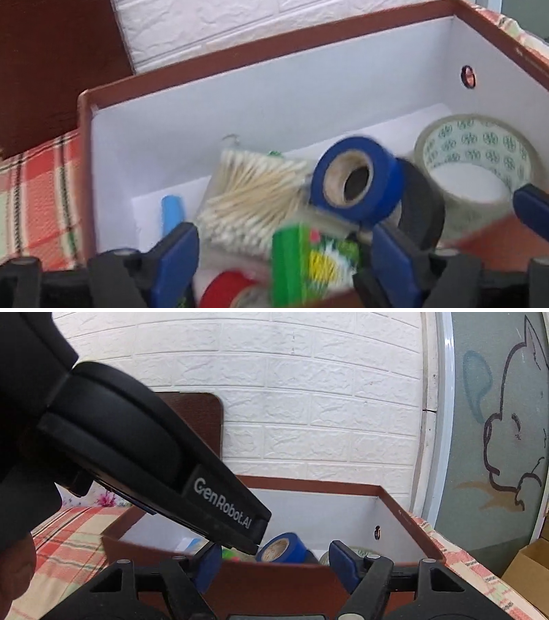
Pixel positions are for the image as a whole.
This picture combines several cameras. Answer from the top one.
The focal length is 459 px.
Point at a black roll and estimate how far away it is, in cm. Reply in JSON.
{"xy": [424, 211], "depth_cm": 24.9}
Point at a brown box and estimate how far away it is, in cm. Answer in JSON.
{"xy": [490, 240], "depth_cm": 18.3}
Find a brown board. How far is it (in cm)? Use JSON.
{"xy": [0, 41], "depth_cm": 36.6}
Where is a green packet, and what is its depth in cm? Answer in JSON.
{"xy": [307, 265], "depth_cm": 21.8}
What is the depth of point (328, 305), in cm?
16.5
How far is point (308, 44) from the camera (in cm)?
31.4
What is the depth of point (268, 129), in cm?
34.4
